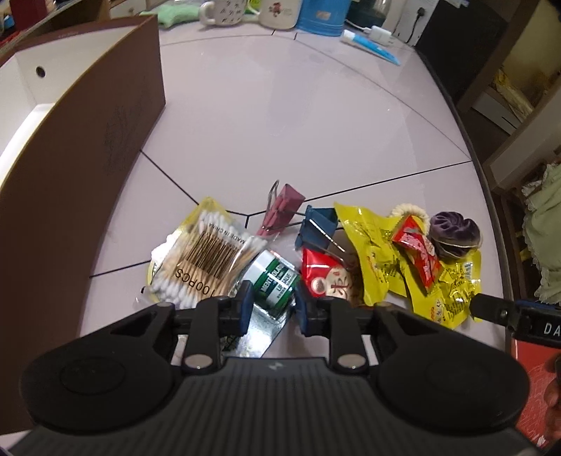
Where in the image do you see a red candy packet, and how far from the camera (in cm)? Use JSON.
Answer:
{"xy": [328, 280], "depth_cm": 18.9}

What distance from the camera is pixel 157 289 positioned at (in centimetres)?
16.3

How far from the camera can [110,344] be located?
5.8cm

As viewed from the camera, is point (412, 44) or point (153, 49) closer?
point (153, 49)

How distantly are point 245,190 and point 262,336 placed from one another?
0.129 meters

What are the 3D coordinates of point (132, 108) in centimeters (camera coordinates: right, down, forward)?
(-12.7, -10.1, 19.1)

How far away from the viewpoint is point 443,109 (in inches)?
15.93

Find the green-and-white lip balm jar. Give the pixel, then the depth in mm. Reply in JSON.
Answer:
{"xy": [275, 278], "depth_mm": 167}

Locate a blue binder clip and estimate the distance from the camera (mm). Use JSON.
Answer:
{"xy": [317, 224], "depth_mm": 190}

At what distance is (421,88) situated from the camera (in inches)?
16.60

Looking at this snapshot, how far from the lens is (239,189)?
0.234m

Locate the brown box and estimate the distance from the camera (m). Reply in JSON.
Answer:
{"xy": [81, 147], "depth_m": 0.133}

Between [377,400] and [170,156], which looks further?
[170,156]

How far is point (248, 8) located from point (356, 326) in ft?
1.848

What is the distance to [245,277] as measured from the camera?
0.166m

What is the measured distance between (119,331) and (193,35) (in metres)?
0.490

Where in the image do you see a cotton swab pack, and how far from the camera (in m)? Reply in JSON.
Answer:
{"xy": [207, 259], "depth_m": 0.172}

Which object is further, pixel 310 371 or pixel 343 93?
pixel 343 93

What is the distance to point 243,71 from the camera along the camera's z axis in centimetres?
32.5

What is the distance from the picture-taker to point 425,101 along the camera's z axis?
39.6cm

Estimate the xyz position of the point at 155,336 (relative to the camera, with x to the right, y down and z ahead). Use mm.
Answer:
(-37, 35, 69)

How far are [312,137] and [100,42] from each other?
0.879 ft

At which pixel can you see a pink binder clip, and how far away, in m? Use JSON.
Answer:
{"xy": [280, 208], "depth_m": 0.191}
